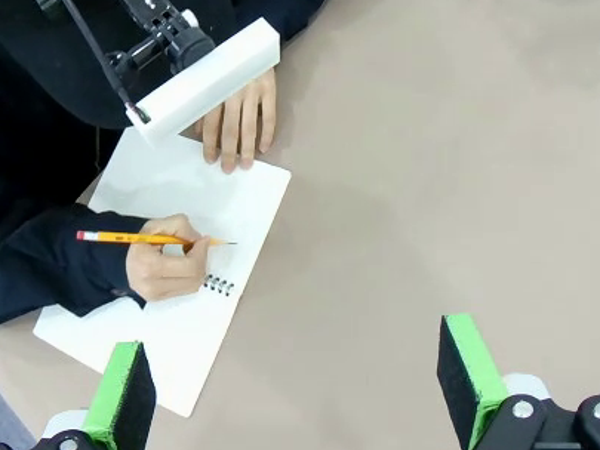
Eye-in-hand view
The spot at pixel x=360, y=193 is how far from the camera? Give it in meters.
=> 0.554 meters.
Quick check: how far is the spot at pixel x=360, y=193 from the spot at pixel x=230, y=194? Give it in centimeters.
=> 13.8 centimeters.
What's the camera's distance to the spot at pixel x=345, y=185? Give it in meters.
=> 0.557 meters.
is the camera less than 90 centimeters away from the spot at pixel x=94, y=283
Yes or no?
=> Yes.
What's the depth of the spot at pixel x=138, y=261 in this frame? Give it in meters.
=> 0.501 meters.
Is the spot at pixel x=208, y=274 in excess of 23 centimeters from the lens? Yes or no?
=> Yes.
